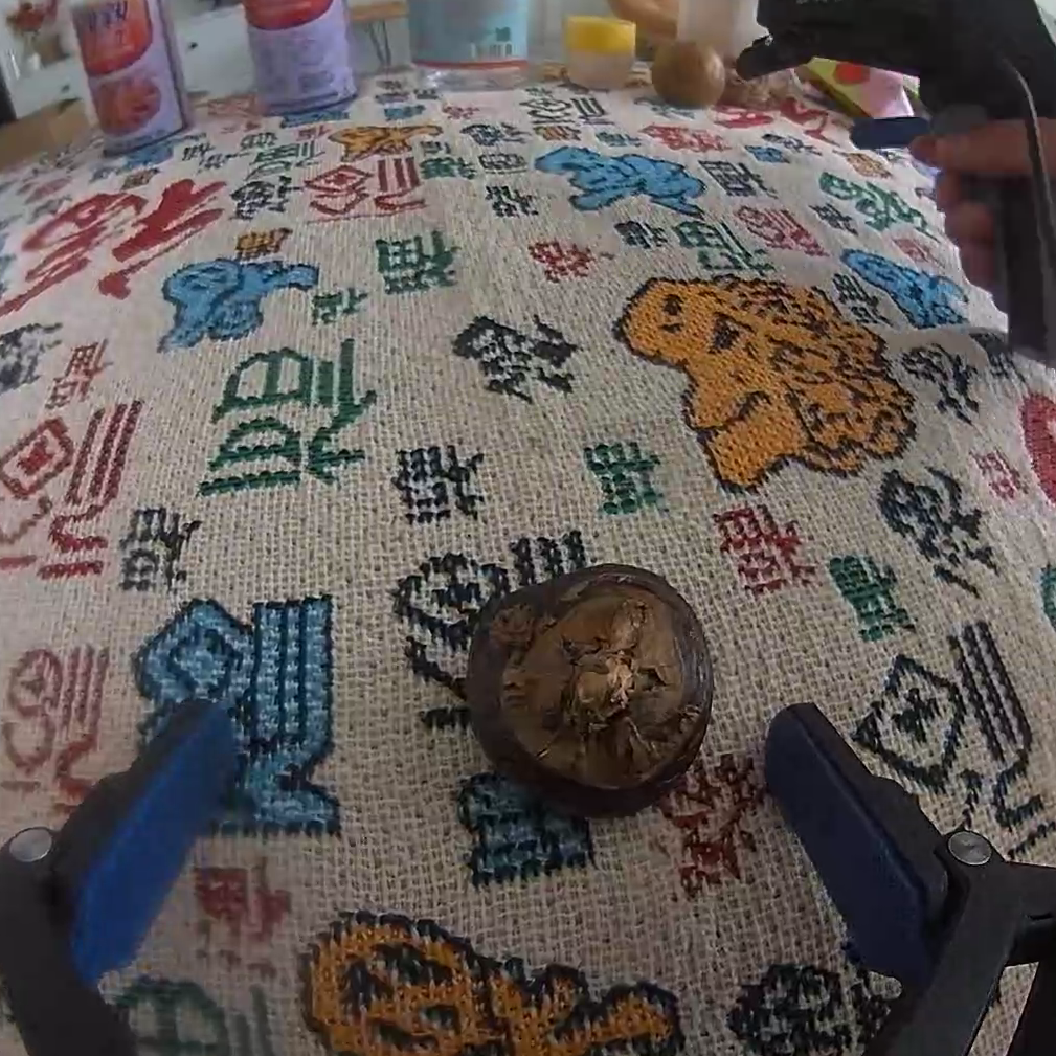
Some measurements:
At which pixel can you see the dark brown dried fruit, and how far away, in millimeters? column 591, row 690, 90 mm
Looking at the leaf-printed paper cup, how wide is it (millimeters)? Not visible.
